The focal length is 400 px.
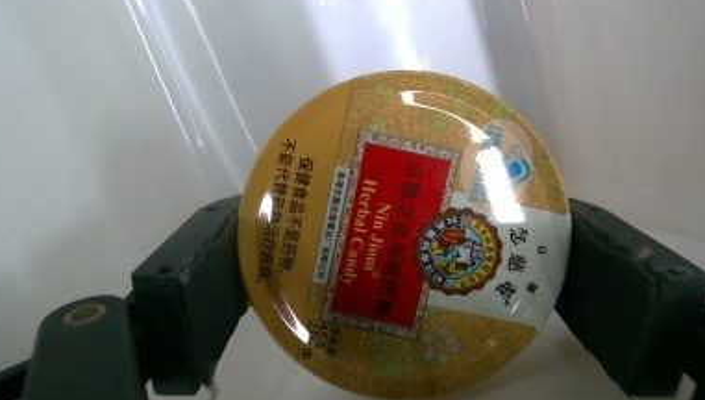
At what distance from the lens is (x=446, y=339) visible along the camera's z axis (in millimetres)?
83

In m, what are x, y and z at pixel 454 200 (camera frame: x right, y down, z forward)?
(0.020, 0.000, 0.077)

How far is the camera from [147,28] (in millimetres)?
158

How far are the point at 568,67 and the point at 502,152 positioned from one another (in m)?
0.119

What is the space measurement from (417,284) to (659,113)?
0.531ft

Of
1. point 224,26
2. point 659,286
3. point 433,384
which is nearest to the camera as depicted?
point 659,286

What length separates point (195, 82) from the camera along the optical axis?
0.163 meters

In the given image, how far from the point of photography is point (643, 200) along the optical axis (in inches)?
7.07

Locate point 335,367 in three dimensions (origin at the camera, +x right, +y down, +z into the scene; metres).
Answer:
(-0.003, 0.035, 0.085)

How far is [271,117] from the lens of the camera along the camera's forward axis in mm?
167

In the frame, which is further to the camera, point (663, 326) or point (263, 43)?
point (263, 43)

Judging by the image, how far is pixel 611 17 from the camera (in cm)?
16.1

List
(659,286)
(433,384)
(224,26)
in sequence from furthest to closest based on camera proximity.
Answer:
(224,26), (433,384), (659,286)

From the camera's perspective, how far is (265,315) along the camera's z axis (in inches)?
3.31

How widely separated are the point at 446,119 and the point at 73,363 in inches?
2.69

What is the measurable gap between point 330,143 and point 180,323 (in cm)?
4.0

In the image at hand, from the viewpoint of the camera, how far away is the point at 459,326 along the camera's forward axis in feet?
0.268

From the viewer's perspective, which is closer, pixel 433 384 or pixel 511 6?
pixel 433 384

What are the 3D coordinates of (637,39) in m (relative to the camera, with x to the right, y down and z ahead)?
(0.120, -0.067, 0.164)

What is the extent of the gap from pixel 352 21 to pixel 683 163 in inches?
6.33

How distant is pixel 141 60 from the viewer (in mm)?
160

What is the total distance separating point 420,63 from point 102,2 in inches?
4.95
